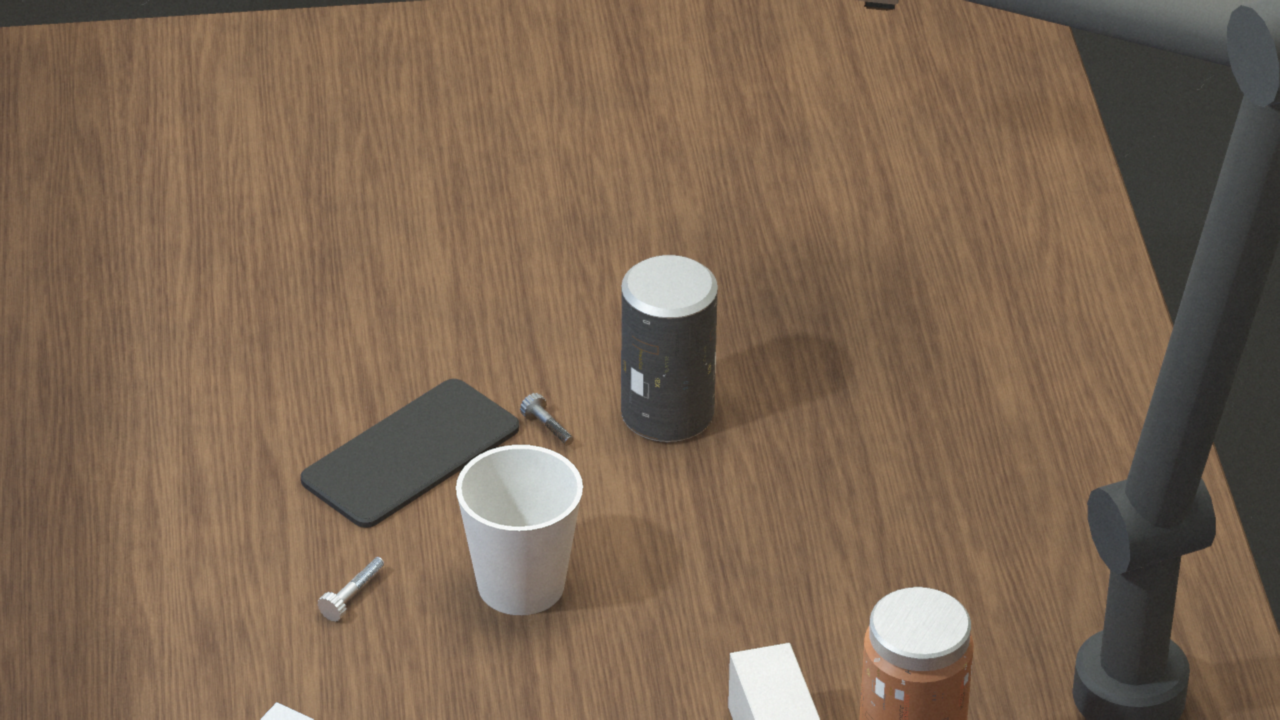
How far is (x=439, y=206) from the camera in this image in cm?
294.7

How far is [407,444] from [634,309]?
19.2 centimetres

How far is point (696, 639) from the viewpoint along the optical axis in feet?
8.524

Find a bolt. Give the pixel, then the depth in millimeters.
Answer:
(537, 410), 2752 millimeters

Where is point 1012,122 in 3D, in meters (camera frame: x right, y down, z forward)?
(0.289, -0.184, 3.032)

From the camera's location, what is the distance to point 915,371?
280.7 cm

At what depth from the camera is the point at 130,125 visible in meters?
3.021

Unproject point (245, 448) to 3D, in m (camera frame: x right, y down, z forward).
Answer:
(-0.276, 0.062, 2.739)

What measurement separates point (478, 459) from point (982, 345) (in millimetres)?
430

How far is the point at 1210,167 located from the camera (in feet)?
13.903

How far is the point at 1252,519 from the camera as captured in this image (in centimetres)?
381.3

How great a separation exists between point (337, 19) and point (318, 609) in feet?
2.215

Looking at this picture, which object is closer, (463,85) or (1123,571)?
(1123,571)

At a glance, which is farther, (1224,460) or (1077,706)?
(1224,460)

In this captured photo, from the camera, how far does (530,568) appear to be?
2.578m

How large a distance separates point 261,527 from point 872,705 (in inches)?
18.95

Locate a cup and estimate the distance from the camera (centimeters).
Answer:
(520, 525), 264.1 centimeters

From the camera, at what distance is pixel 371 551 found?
8.728 feet
